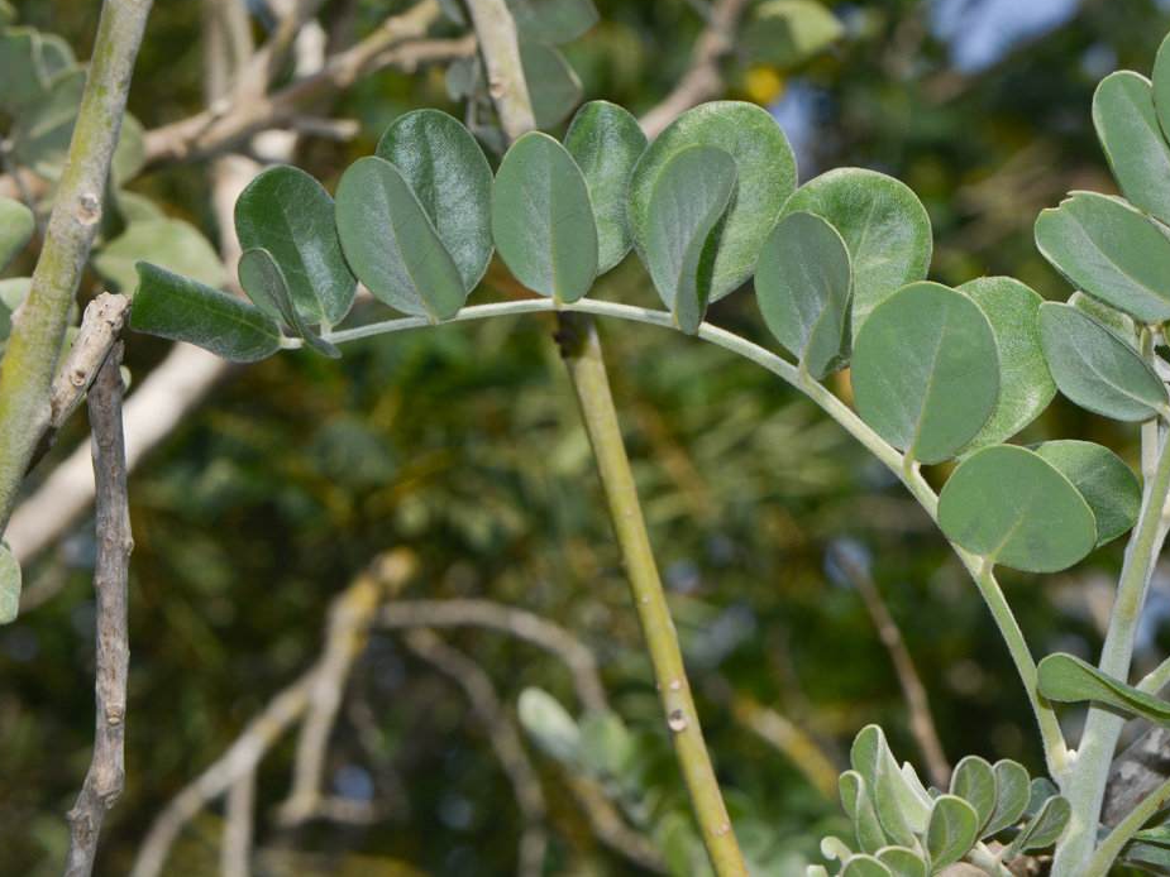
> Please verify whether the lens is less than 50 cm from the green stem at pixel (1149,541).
Yes.
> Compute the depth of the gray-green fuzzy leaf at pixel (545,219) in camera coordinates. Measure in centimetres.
Around 34.2 cm.
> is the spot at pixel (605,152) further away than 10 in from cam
Yes.
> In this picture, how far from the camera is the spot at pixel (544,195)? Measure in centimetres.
That's 34.0 cm.
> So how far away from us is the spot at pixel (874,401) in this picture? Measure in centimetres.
32.8 cm, roughly.
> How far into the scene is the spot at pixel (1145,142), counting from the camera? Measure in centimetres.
Depth: 33.1 cm.
